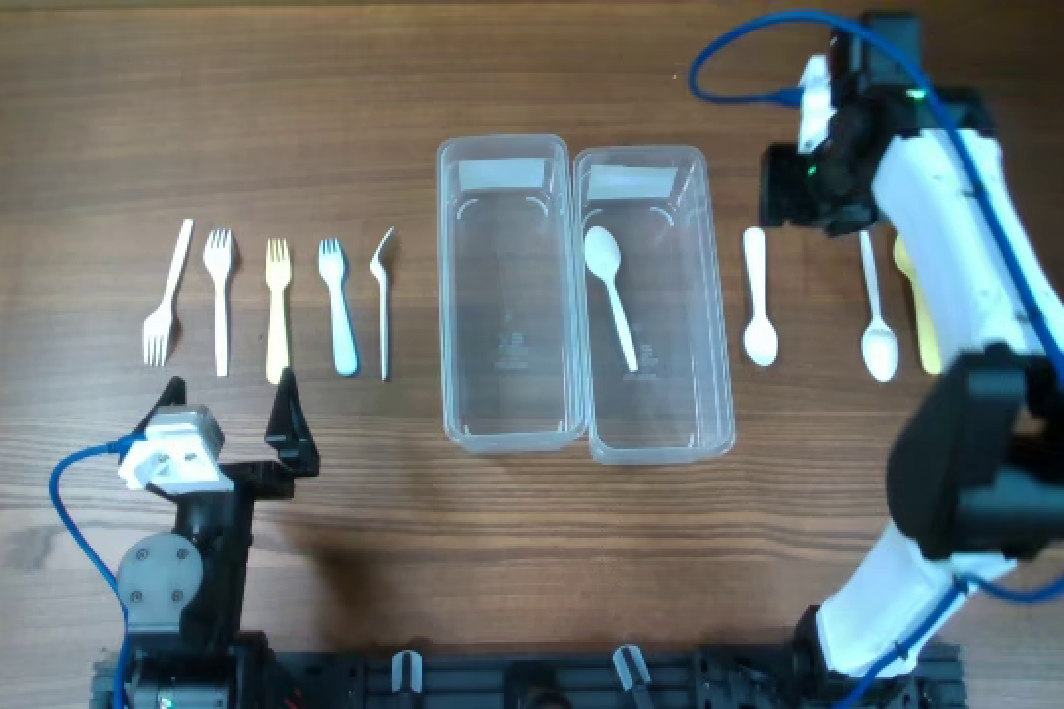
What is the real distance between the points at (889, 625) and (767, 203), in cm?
35.6
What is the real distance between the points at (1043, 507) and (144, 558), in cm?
54.0
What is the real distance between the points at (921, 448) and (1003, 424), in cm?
5.1
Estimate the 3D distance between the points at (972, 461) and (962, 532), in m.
0.048
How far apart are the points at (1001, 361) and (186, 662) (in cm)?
55.8
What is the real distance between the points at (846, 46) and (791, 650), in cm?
47.1
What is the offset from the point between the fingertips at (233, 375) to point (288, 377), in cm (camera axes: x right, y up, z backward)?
5.0, -0.1, 1.8
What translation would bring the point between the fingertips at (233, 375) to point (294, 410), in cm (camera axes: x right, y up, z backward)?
5.4, -2.9, 1.3
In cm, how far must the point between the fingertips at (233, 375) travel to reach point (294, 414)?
6.4
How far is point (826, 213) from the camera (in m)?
0.761
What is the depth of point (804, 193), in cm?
75.6
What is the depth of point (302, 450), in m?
0.702
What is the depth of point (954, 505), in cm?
48.2
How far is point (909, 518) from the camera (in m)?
0.516
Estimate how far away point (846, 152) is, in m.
0.621
